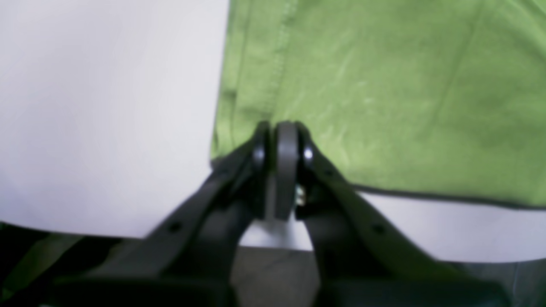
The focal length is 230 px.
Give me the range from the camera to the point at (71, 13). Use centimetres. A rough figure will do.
10 centimetres
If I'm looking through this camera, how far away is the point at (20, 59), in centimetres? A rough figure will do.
11 centimetres
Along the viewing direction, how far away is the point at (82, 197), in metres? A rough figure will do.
0.13 metres
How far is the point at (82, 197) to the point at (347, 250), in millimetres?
151 millimetres
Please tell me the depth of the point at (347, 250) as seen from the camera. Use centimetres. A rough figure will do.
7 centimetres
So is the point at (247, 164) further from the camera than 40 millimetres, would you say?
yes
